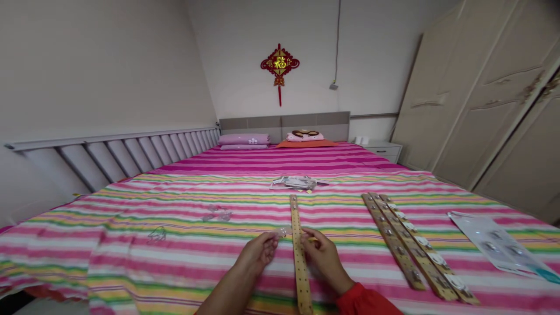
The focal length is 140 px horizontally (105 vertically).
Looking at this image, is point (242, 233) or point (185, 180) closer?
point (242, 233)

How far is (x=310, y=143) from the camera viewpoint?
68.89 inches

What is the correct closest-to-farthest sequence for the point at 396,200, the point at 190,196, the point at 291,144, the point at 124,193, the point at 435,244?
the point at 435,244
the point at 396,200
the point at 190,196
the point at 124,193
the point at 291,144

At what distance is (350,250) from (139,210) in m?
0.918

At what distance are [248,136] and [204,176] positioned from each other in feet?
3.461

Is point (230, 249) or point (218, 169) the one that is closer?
point (230, 249)

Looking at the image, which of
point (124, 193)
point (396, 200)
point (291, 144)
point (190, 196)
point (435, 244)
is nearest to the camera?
point (435, 244)

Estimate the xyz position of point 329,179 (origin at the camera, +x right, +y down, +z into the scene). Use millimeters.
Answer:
(338, 164, 835)

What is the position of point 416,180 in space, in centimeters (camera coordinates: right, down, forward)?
(80.7, 16.3, 77.7)

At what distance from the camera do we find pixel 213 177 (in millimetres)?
1010

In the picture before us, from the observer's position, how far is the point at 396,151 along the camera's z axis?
210.9 centimetres

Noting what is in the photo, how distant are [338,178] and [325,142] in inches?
41.39

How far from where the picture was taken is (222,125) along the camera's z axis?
2.397 m

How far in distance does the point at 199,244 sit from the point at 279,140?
1.966m

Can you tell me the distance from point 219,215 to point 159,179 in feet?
2.499

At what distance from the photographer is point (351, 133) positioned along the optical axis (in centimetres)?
222.4

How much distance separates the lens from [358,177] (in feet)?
2.851

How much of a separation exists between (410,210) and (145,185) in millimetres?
1475

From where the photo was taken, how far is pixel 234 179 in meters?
0.951

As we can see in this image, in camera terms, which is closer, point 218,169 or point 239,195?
point 239,195

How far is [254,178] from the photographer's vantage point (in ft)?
3.045

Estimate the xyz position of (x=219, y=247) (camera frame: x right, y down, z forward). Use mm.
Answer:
(-177, 381, 444)

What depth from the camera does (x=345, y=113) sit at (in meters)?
2.061
